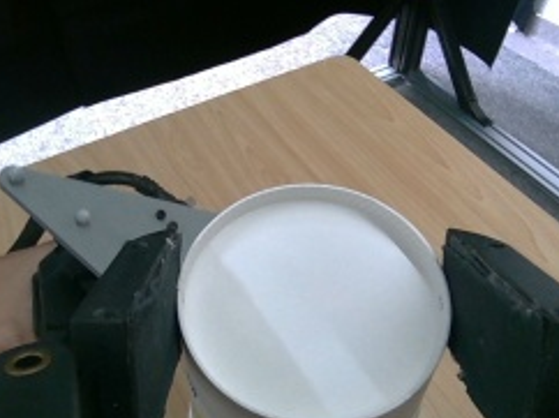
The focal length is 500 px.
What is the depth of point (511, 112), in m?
1.52
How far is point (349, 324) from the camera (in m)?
0.09
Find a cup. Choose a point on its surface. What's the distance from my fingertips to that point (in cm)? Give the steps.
Where the fingertips would meet: at (306, 266), depth ~ 11.2 cm
Cup: at (310, 342), depth ~ 8.7 cm
Forward = object depth - fingertip depth = 8.7 - 11.2 = -2.5 cm
Right of the fingertips ~ -0.1 cm
Down from the fingertips ~ 1.2 cm
Distance = sqrt(forward**2 + right**2 + down**2) = sqrt((-2.5)**2 + (-0.1)**2 + 1.2**2) = 2.8 cm
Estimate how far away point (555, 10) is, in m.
1.66
